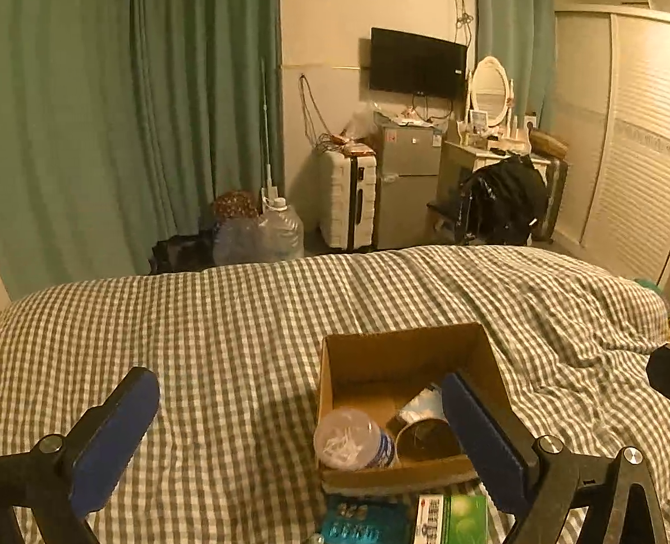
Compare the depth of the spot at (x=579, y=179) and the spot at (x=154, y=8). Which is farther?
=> The spot at (x=579, y=179).
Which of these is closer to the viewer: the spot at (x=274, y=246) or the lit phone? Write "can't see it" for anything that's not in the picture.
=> can't see it
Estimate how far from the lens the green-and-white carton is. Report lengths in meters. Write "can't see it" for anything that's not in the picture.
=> About 0.253m.
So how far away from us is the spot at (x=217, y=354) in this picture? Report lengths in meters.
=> About 0.535m.
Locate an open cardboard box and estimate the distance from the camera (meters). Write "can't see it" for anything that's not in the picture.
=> (x=398, y=354), 0.463m
